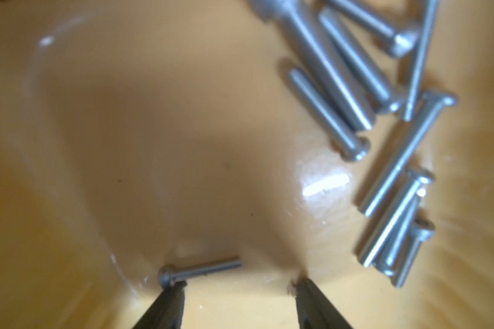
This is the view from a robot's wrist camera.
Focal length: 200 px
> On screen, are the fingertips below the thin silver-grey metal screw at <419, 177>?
Yes.
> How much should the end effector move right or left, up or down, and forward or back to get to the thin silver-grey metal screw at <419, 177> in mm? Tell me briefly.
Estimate: 63 millimetres right, 54 millimetres up and 1 millimetre back.
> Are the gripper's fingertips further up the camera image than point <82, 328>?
Yes.
